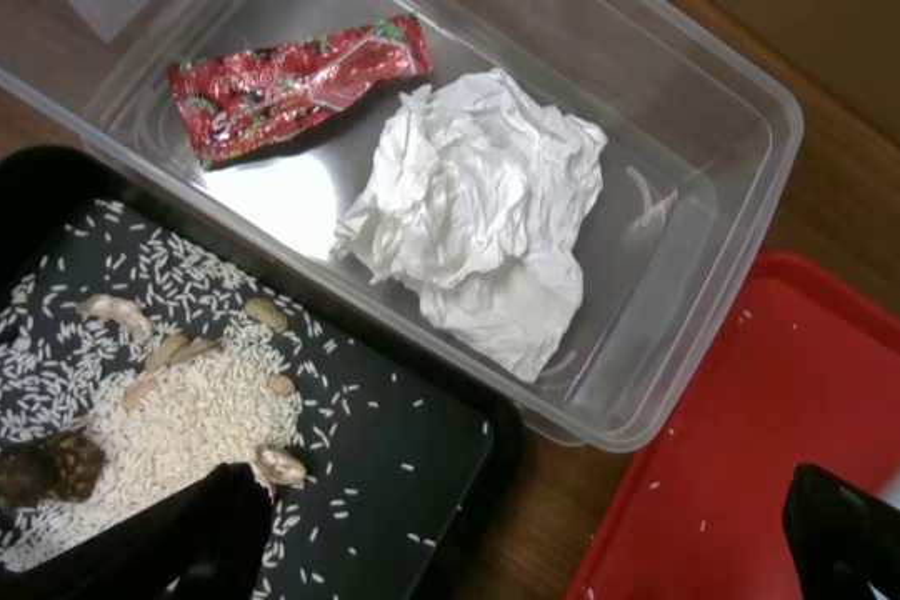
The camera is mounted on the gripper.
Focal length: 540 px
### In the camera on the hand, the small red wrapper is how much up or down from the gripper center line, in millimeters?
45 mm up

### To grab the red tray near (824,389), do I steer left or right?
right

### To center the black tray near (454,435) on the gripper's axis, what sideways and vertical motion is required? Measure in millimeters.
39 mm left; 122 mm down

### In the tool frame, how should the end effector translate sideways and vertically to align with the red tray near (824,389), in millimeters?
189 mm right; 128 mm down

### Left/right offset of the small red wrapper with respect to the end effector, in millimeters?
145 mm left

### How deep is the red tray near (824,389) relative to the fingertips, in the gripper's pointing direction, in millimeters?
212 mm

